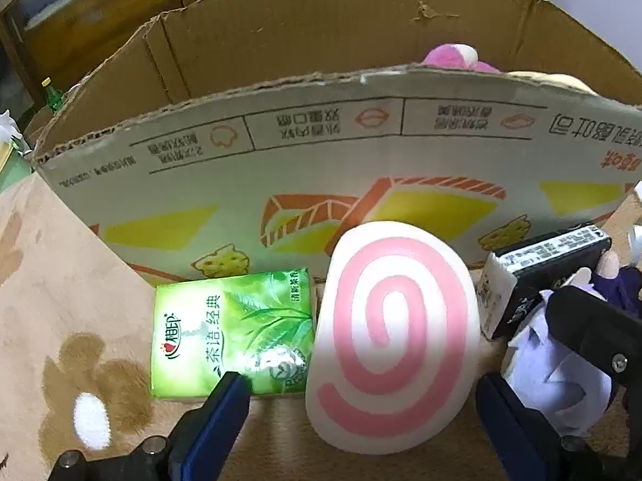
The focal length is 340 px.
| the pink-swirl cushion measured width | 52 millimeters. |
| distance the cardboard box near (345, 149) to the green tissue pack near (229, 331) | 81 millimeters. |
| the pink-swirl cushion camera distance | 99 millimeters. |
